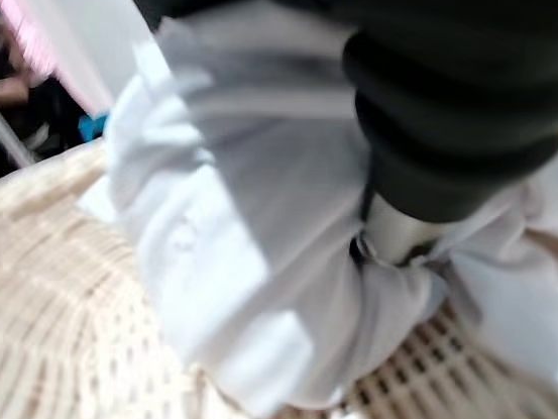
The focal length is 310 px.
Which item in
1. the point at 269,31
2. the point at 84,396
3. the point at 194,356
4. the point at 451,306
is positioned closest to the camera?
the point at 269,31

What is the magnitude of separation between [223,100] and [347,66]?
0.032 metres

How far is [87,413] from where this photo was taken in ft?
0.487

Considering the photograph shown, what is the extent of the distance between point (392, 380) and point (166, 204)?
0.320ft

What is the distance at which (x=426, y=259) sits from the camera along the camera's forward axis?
0.107 m

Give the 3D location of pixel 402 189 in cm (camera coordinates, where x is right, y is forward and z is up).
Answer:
(2.8, 7.4, 0.5)

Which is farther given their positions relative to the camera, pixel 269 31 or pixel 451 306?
pixel 451 306

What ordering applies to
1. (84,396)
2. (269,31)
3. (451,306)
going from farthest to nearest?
(84,396) > (451,306) > (269,31)

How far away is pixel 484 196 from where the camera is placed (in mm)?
69

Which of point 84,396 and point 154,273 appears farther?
point 84,396

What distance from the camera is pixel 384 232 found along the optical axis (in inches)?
3.74

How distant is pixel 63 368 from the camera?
0.574 ft

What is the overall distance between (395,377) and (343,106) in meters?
0.094

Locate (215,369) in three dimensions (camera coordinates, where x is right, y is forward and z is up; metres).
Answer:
(-0.020, 0.096, -0.049)

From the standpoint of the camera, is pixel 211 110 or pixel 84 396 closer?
pixel 211 110

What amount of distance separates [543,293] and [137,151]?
0.439 ft

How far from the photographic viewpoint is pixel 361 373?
0.345ft

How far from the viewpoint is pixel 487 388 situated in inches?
3.99

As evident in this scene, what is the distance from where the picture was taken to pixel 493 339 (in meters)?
0.105

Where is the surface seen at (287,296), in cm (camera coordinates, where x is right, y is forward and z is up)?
(0.2, 8.9, -2.5)

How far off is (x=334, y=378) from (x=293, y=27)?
99mm

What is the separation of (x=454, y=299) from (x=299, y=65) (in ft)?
0.312

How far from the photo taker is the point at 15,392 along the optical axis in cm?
16.3
